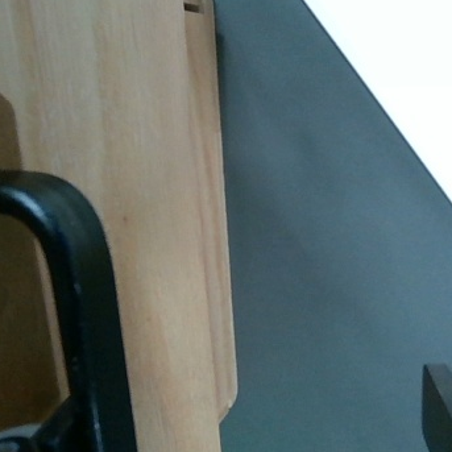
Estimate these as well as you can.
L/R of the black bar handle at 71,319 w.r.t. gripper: left
